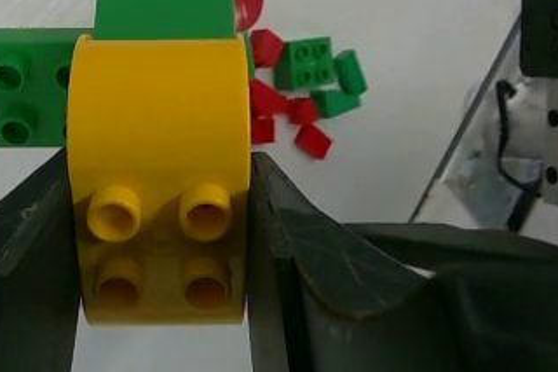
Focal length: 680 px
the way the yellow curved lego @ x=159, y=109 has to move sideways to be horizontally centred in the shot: right.
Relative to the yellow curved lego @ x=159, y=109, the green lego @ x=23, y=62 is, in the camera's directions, 33 millimetres left, 10 millimetres up and 38 millimetres forward.
